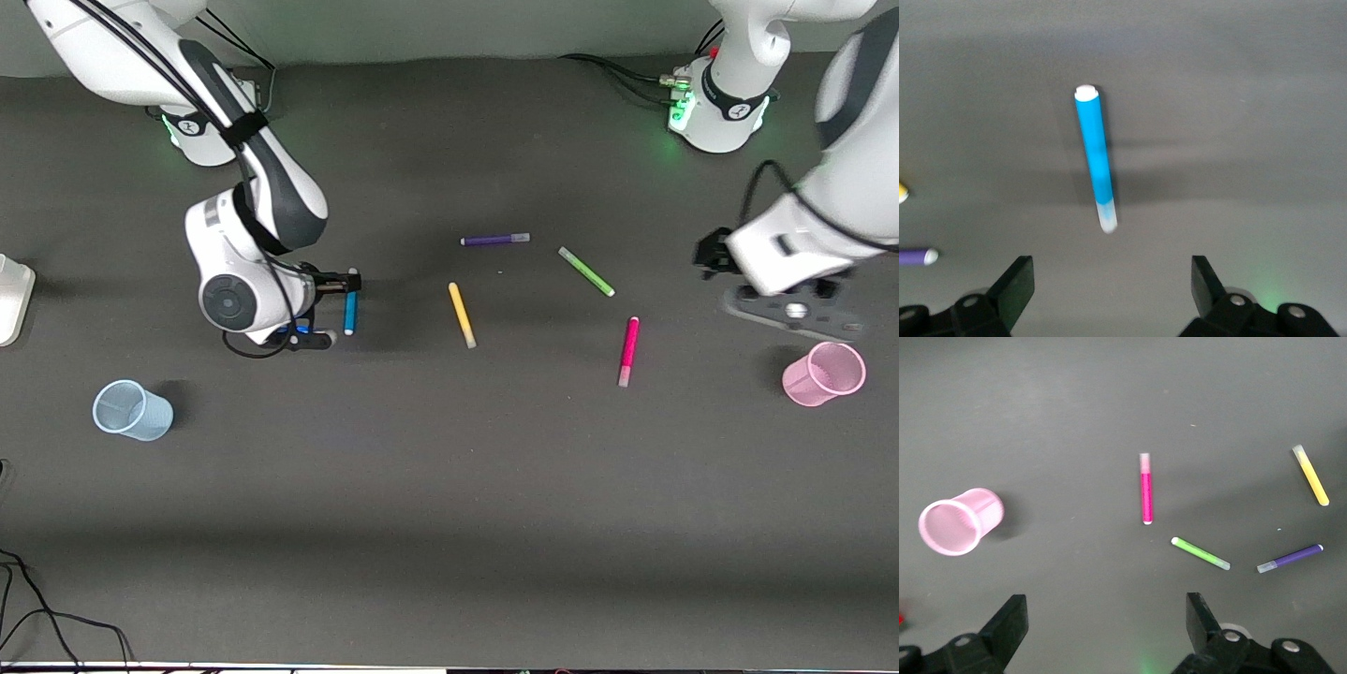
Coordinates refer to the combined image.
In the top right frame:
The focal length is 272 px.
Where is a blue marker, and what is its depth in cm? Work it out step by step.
Location: (1095, 157)
Edge pixels: (1087, 160), (1108, 157)
Apparent size = sqrt((1108 - 1087)^2 + (160 - 157)^2) = 21 px
Physical size ≈ 1.6 cm
Depth = focal length * physical size / apparent size = 272 * 1.6 / 21 = 20.7 cm
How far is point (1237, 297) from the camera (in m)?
0.106
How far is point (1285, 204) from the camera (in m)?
0.232
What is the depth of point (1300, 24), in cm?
14.9
